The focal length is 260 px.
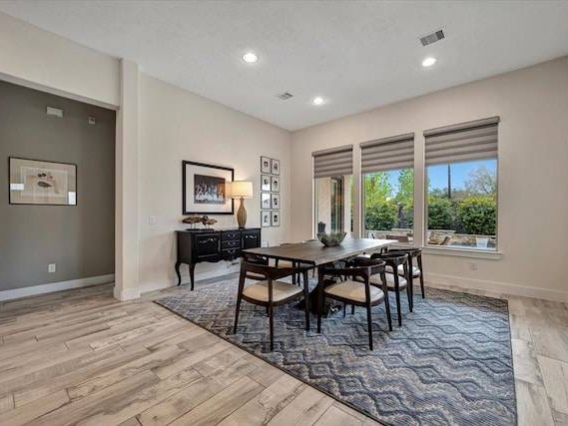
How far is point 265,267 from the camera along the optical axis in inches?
87.8

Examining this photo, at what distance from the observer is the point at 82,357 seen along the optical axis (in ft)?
6.71

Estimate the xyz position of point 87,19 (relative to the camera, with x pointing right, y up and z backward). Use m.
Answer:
(-2.00, 1.97, -2.65)

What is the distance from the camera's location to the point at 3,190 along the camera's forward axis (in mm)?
3312

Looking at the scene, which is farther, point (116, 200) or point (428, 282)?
point (428, 282)

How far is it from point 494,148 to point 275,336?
13.0 ft

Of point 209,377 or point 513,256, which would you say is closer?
point 209,377

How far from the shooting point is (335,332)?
2479 millimetres

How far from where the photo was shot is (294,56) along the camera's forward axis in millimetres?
3276

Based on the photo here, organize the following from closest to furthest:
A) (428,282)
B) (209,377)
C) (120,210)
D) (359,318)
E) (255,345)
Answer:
(209,377)
(255,345)
(359,318)
(120,210)
(428,282)

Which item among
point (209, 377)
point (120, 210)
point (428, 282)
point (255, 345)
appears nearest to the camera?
point (209, 377)

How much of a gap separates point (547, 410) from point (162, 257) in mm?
4126

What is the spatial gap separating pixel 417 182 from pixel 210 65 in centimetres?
365

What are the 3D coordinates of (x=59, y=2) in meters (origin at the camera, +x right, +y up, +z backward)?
(-2.10, 1.97, -2.43)

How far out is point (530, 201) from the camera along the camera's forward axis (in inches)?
141

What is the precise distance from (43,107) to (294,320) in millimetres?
4433

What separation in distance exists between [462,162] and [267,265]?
3581 mm

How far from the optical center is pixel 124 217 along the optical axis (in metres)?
3.43

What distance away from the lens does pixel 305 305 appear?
2493 millimetres

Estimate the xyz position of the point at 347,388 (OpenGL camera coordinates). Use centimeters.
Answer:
(41, -113, -171)

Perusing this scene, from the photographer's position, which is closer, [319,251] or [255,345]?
[255,345]

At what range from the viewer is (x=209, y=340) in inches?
91.9

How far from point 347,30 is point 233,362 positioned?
11.0 ft
